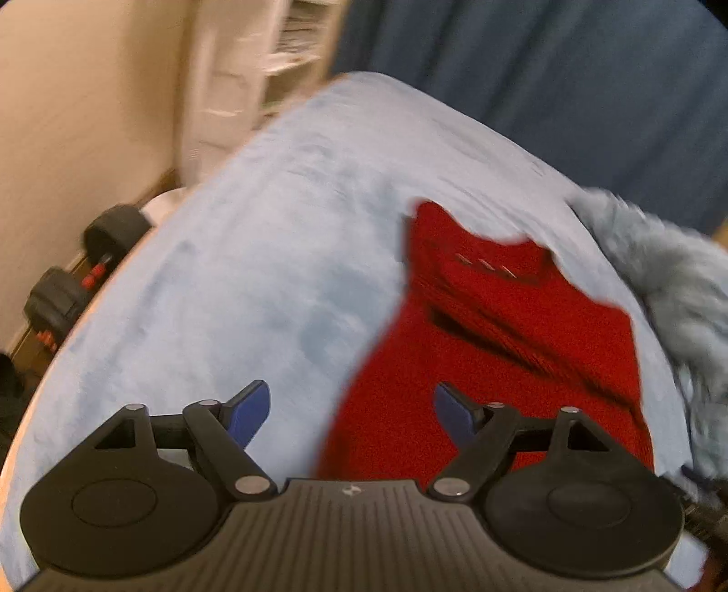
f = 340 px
**Question:** What's the distance from my viewpoint to the bed at pixel (255, 254)? No need to be exact. Tell me briefly.
**Answer:** About 0.32 metres from the camera.

**Question:** Range to point (536, 48)? No need to be exact. Answer in a sentence.
**Answer:** It's about 0.83 metres away.

**Question:** Work out how far point (135, 105) is from the camera's viewpoint. No need to be exact. Tell me briefly.
**Answer:** About 0.59 metres from the camera.

